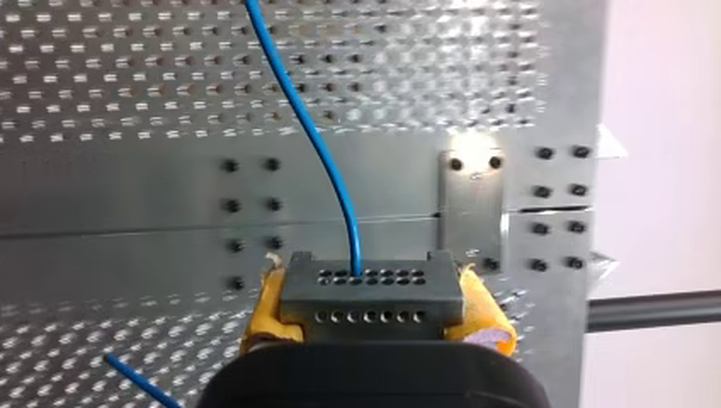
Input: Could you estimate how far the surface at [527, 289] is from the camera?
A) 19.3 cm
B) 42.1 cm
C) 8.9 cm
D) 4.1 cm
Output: B)
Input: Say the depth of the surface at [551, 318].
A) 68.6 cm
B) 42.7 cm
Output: B)
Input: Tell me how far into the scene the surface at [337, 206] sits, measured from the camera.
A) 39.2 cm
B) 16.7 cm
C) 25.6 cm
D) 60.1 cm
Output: A)
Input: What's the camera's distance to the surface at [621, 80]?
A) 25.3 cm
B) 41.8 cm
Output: B)
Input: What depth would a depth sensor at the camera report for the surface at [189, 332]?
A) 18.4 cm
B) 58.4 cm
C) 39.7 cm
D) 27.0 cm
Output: C)
